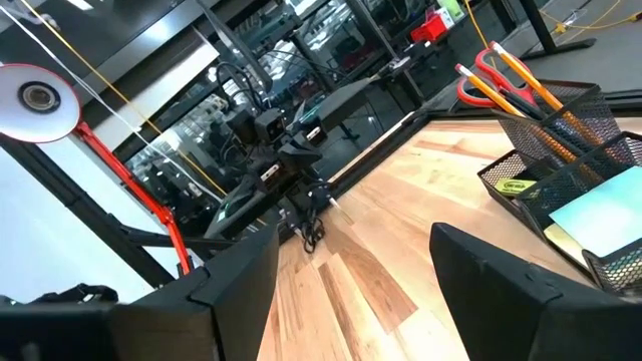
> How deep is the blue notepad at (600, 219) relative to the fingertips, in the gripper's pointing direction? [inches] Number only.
5
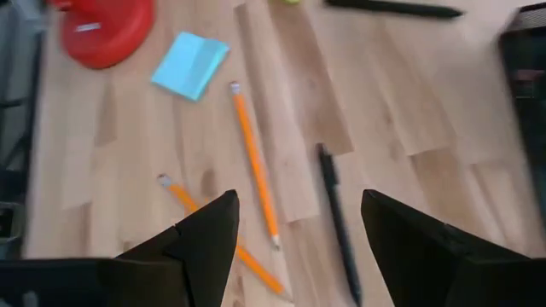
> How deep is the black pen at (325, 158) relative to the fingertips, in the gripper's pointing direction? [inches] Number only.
6
